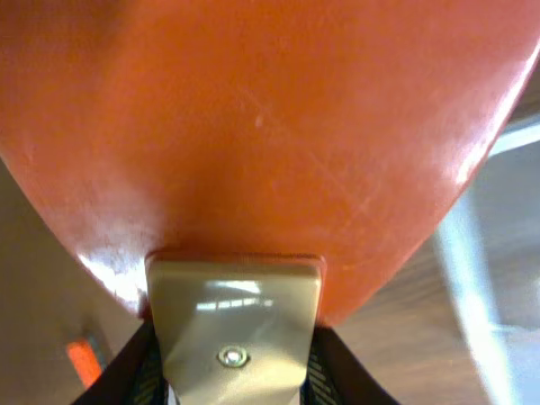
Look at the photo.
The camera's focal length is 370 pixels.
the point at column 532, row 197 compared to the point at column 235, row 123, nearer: point at column 235, row 123
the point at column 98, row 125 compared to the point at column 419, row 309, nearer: point at column 98, row 125
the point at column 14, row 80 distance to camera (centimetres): 5.7
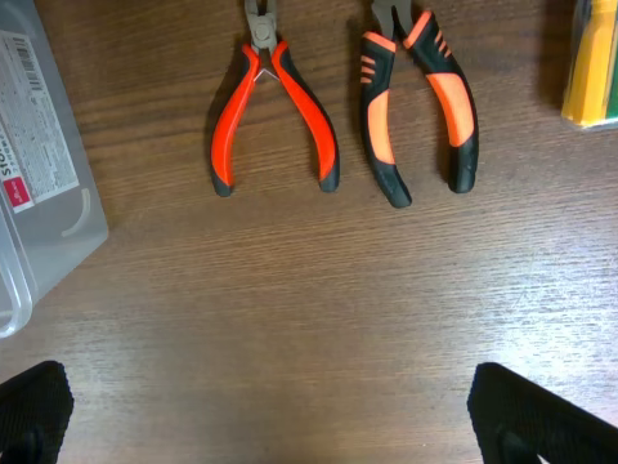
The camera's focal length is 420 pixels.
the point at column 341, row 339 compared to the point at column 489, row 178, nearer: point at column 489, row 178
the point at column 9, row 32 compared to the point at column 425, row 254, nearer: point at column 9, row 32
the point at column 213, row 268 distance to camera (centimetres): 26.9
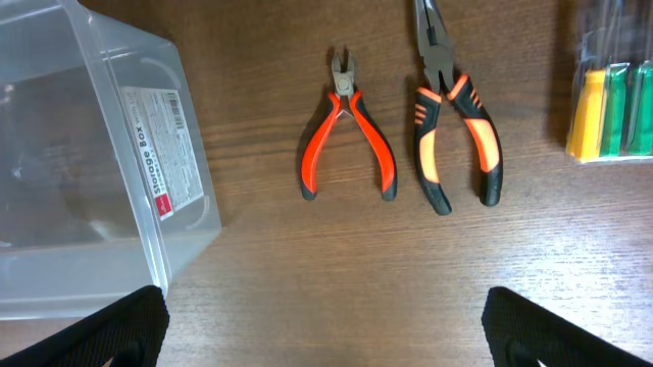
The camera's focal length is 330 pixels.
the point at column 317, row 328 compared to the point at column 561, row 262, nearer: point at column 561, row 262
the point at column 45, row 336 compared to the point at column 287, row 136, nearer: point at column 287, row 136
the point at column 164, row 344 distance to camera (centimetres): 34.2
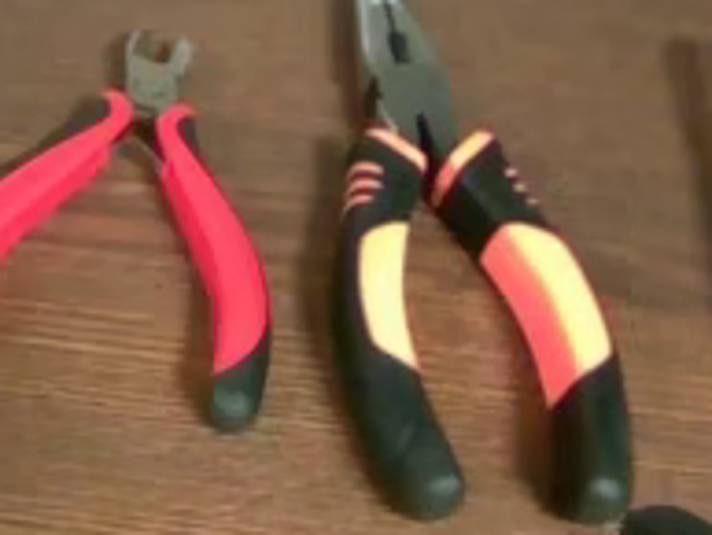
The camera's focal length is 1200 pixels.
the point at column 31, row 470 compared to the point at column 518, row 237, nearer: point at column 31, row 470
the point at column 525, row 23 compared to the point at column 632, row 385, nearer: point at column 632, row 385
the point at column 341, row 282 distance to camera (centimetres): 26.3
